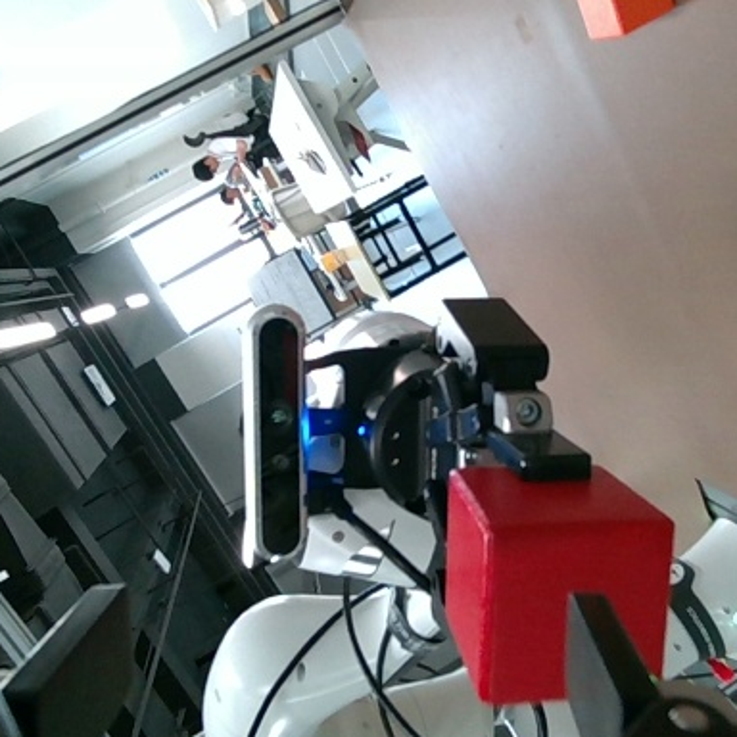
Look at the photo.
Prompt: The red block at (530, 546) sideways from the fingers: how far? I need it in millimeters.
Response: 50mm to the right

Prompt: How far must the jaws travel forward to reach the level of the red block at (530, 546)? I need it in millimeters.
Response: about 64mm

